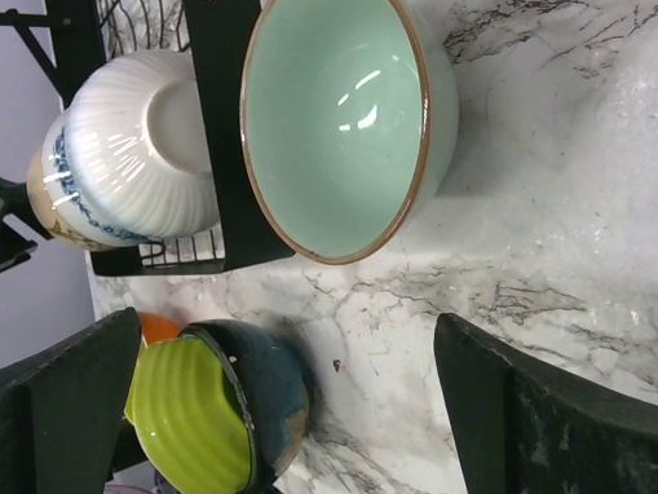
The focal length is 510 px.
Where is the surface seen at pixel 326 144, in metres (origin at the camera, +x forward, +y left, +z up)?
(0.259, 0.002, 0.052)

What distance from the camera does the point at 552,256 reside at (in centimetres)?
20.8

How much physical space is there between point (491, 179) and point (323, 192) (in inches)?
3.08

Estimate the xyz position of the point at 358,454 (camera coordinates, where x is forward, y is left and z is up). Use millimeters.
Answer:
(331, -19, -136)

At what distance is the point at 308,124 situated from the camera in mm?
256

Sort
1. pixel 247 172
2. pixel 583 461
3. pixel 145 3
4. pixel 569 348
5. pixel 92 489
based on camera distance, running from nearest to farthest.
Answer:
pixel 583 461 → pixel 92 489 → pixel 569 348 → pixel 247 172 → pixel 145 3

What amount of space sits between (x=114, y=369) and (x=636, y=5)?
0.197 metres

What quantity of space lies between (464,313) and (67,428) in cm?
18.8

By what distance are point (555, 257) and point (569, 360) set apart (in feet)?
0.139

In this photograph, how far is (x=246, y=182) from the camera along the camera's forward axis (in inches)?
11.14

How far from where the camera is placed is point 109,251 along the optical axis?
49.5 centimetres

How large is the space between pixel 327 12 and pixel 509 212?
0.115m

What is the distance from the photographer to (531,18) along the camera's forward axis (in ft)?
0.652

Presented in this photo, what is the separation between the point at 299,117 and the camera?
10.01 inches

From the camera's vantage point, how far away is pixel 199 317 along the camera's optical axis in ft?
1.624

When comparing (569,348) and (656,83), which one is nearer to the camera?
(656,83)

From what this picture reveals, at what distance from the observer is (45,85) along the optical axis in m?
0.816

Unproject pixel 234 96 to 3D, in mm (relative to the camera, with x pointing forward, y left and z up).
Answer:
(281, 53, 84)

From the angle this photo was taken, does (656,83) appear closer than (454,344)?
No

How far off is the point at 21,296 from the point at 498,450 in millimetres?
896

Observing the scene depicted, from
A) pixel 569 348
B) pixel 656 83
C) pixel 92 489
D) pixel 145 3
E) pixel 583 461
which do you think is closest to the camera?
pixel 583 461

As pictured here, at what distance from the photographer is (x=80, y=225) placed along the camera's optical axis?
1.200ft
